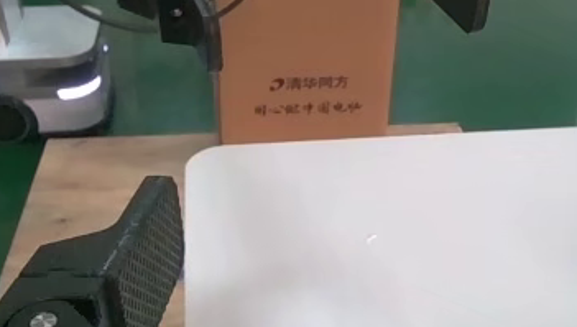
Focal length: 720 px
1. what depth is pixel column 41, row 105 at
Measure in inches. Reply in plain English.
The camera sees pixel column 41, row 105 at a depth of 86.8 in.
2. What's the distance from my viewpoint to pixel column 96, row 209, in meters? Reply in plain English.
Looking through the camera, pixel column 96, row 209 is about 1.762 m away.
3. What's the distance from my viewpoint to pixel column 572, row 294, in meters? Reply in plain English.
From the lens, pixel column 572, row 294 is about 0.662 m away.
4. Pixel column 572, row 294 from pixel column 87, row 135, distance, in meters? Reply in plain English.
In the real scene, pixel column 572, row 294 and pixel column 87, row 135 are separated by 1.899 m, point to point.
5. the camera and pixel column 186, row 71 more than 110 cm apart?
Yes
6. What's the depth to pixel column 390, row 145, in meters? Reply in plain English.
The z-distance from the camera to pixel column 390, row 145 is 0.900 m.
